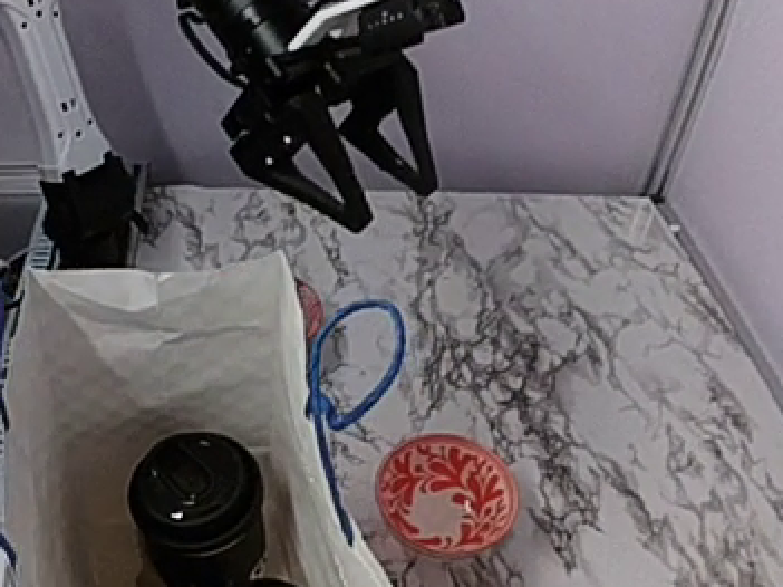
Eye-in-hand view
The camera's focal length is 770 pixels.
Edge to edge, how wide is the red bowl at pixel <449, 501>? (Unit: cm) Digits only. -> 11.3
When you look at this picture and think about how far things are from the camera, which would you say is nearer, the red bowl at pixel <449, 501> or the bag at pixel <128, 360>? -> bag
